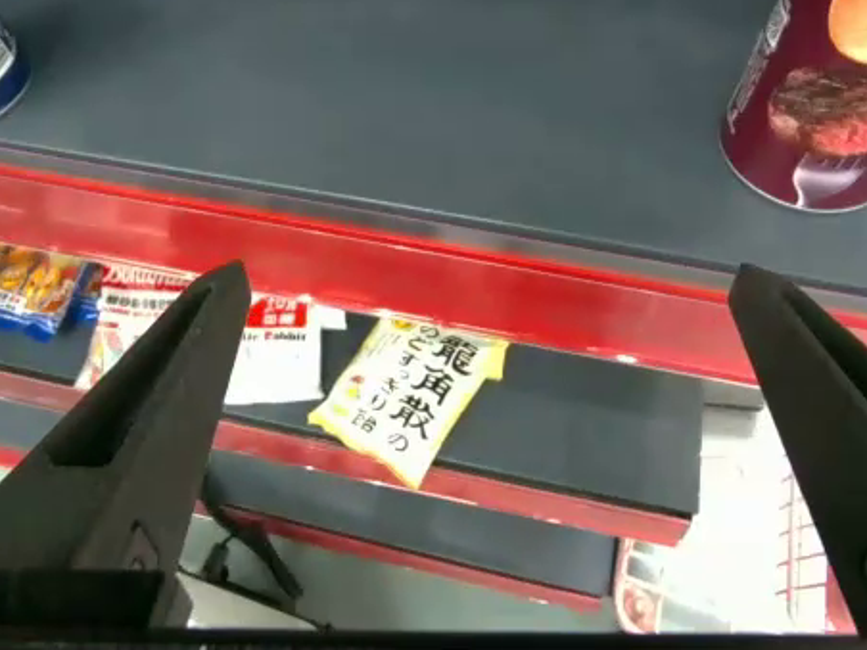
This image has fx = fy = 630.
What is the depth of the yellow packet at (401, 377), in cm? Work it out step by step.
Actual span ≈ 12.4 cm
Endpoints: (360, 347), (458, 419)
Span in pixels = √((458 - 360)² + (419 - 347)²) = 122 px
Distance from the camera = focal length × actual span / span in pixels = 630 × 12.4 / 122 = 64.0 cm
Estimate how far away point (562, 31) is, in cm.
28.2
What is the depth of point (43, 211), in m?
0.27
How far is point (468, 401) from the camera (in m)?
0.64
